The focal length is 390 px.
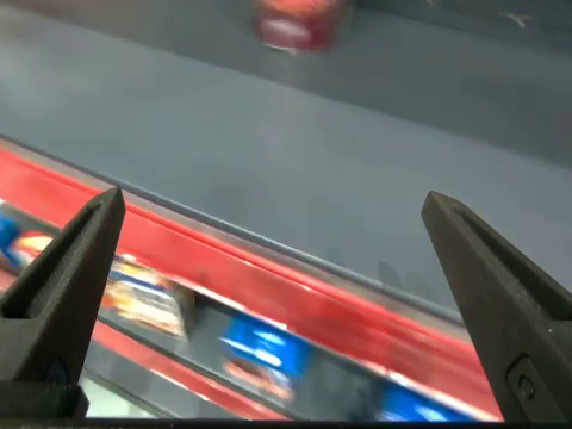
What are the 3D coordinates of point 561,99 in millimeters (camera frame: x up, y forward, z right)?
(109, 394, 260)

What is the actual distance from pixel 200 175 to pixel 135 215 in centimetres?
5.5

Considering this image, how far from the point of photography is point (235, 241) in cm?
25.8

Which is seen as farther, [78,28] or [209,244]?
[78,28]

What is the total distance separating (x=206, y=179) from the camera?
27.2 cm

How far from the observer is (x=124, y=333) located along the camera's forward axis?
574 mm

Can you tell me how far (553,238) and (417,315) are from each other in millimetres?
126

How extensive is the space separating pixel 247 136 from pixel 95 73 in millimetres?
151

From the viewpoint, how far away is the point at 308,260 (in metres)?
0.25

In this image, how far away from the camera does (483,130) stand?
1.142 ft

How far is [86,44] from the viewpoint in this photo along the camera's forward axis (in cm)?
34.7

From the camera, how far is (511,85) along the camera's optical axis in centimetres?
39.8

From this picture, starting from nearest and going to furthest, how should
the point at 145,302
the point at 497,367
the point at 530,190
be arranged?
the point at 497,367 < the point at 530,190 < the point at 145,302

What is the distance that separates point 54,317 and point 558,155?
388 mm

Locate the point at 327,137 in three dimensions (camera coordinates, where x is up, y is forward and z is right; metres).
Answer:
(0.061, 0.315, 0.031)

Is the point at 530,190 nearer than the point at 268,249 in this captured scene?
No

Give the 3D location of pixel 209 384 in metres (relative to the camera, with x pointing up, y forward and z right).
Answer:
(-0.247, 0.555, -0.113)

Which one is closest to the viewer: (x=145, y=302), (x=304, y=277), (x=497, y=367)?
(x=497, y=367)

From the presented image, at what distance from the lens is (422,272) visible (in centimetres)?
25.6

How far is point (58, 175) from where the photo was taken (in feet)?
0.89

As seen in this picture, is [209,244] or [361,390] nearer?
[209,244]

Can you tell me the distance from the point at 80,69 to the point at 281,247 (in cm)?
24.2

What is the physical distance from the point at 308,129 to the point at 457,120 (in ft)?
0.44
